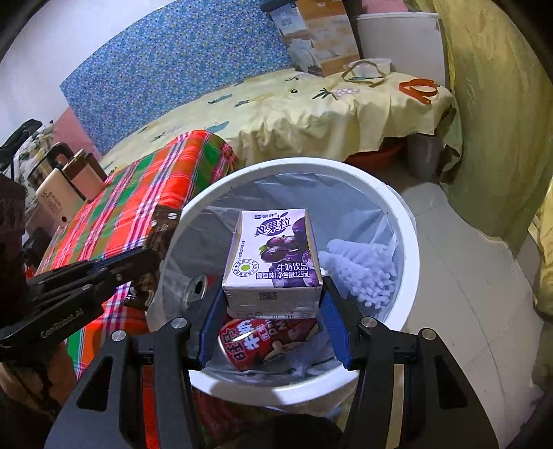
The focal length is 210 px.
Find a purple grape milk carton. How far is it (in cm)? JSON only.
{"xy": [271, 278], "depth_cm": 10.3}
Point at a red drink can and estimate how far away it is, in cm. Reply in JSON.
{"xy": [252, 342], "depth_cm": 15.4}
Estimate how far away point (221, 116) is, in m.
0.76
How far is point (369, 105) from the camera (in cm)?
51.0
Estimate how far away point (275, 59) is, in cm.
110.7
